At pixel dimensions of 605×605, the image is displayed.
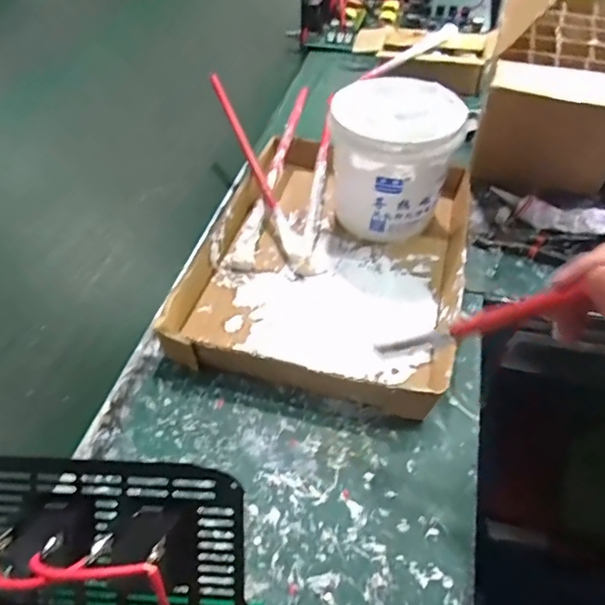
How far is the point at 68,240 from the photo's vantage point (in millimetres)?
1839

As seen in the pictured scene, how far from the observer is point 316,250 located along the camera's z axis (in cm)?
50.7

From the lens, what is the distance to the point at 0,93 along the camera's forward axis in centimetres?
162.3

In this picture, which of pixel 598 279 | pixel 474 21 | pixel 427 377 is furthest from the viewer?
pixel 474 21

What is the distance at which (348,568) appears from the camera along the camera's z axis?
0.318 metres

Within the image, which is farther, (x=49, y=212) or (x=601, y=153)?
(x=49, y=212)

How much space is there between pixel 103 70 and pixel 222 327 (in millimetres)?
1707

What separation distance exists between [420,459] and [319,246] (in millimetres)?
234

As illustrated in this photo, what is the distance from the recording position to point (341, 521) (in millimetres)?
337

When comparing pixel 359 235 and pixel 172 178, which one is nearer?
pixel 359 235

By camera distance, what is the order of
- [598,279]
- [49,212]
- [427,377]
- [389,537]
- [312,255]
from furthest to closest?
1. [49,212]
2. [312,255]
3. [427,377]
4. [389,537]
5. [598,279]

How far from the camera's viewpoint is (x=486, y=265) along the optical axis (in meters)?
0.501

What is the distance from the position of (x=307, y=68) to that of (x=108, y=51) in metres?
1.236

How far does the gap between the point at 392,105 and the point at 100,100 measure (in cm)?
162.1

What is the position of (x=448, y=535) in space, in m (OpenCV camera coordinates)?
(0.095, 0.152, 0.330)

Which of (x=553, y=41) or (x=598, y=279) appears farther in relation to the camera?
(x=553, y=41)

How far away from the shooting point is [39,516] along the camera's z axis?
0.902ft

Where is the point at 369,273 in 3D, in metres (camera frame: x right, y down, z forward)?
(0.064, -0.028, 0.487)

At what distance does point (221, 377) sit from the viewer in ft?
1.353

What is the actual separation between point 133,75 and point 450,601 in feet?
6.430

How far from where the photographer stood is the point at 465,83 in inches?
27.99

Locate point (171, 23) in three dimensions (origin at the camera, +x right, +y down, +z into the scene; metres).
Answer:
(-0.466, -0.994, 1.798)

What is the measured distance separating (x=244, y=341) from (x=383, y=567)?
0.671 feet
